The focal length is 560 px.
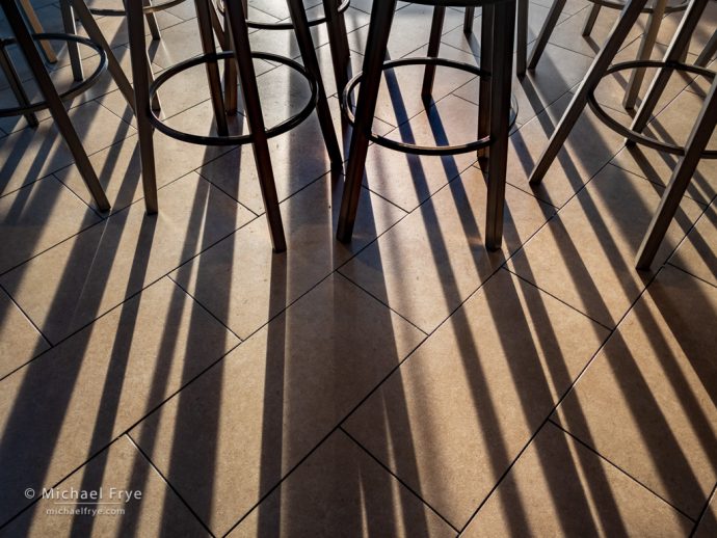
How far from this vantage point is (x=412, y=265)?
5.91 ft

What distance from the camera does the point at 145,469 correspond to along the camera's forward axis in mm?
1314

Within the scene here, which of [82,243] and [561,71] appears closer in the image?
[82,243]

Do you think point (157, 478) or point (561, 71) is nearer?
point (157, 478)

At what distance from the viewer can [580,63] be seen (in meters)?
2.79

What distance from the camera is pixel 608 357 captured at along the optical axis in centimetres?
156

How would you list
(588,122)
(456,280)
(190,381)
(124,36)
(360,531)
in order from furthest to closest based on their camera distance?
(124,36), (588,122), (456,280), (190,381), (360,531)

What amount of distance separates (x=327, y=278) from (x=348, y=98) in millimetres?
587

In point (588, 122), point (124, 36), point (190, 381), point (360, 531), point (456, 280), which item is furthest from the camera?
point (124, 36)

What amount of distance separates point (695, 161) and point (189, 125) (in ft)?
6.11

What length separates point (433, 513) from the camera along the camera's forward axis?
126 cm

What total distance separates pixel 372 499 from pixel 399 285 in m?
0.67

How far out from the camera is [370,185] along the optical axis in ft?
6.85

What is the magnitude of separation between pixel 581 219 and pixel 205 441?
143cm

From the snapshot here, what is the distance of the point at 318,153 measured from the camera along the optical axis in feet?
7.30

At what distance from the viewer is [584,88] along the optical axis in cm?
184

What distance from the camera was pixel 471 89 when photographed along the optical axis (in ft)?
8.43

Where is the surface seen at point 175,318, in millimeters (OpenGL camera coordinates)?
(-537, -144, -1639)

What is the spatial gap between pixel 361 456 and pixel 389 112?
156 cm

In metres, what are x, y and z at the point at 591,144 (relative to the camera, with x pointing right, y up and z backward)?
(0.95, 0.51, -2.29)

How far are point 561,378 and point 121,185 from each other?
1.66m

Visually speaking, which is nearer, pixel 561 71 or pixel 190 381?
pixel 190 381

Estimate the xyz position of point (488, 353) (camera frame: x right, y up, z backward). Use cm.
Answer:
(37, -24, -157)
